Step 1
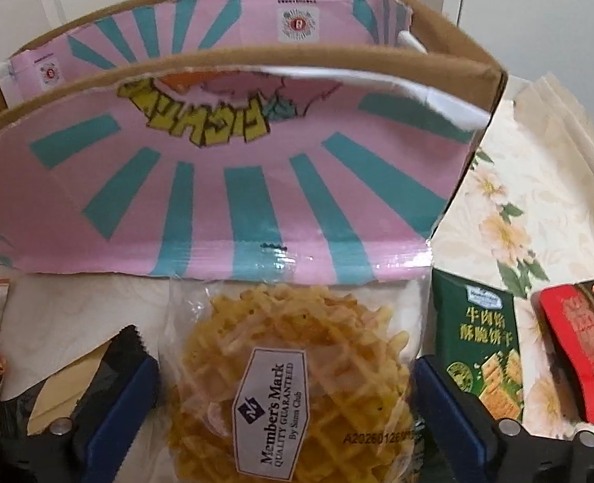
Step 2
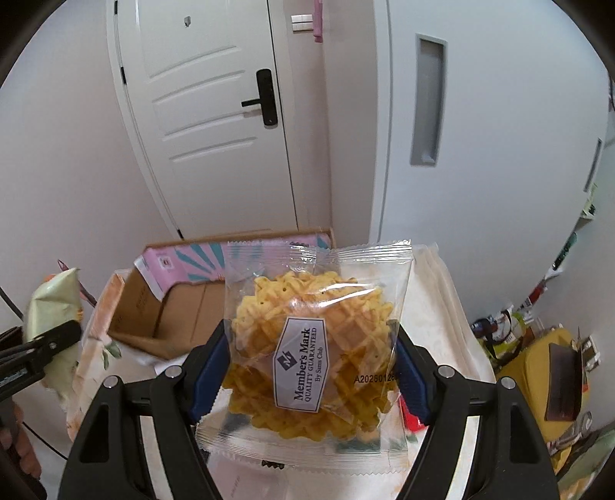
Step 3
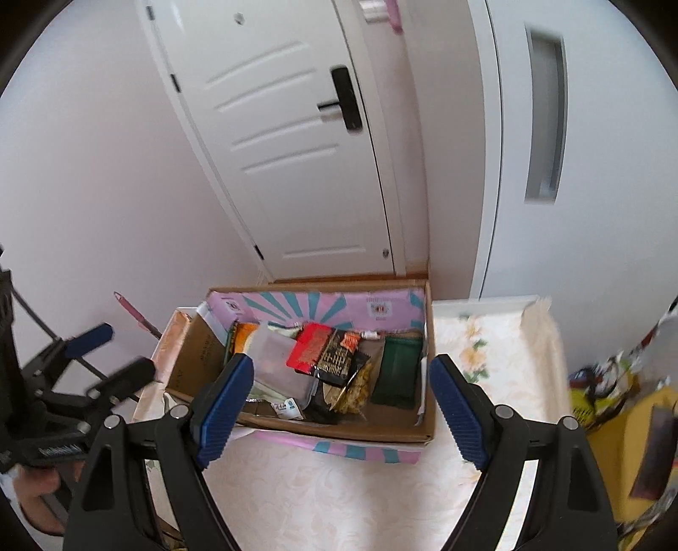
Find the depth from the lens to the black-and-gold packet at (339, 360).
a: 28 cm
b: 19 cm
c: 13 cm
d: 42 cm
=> a
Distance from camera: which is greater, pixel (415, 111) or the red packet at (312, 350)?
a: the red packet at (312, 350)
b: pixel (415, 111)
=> b
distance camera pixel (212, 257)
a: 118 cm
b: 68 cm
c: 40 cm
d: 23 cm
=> a
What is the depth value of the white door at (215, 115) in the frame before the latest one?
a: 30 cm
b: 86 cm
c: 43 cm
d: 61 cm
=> b
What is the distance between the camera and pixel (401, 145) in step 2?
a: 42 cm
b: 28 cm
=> b
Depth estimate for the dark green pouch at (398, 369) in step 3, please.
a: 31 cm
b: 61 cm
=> a
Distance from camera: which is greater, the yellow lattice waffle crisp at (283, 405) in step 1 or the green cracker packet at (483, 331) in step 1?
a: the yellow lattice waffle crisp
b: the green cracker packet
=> b
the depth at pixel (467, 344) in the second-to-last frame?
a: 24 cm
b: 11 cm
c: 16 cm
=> a
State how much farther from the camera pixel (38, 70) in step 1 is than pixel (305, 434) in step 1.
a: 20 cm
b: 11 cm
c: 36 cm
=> b
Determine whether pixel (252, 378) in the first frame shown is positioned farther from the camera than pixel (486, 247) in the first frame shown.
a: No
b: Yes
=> a
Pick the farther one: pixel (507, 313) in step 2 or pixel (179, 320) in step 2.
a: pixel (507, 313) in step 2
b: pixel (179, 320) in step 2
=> a
